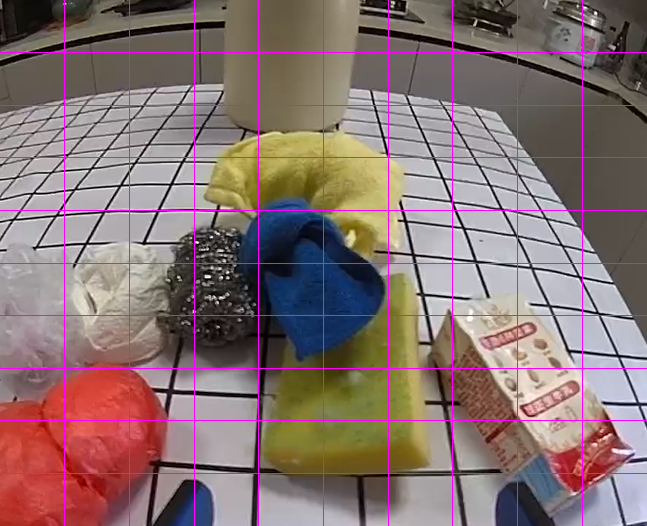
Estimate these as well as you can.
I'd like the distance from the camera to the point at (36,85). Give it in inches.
Close to 58.6 inches.
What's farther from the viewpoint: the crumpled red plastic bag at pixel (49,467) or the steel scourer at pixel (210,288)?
The steel scourer is the more distant one.
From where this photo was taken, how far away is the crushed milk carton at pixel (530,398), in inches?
Roughly 7.2 inches from the viewpoint.
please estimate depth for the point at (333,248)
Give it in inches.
The camera is 7.6 inches from the point at (333,248).
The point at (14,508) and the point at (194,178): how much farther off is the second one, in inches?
Close to 9.9 inches.
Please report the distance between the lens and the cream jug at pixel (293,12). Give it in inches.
Estimated at 13.8 inches.
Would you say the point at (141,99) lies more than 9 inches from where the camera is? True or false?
true
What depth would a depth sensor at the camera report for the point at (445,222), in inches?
It's 13.2 inches away.
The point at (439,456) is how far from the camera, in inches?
Close to 7.4 inches.
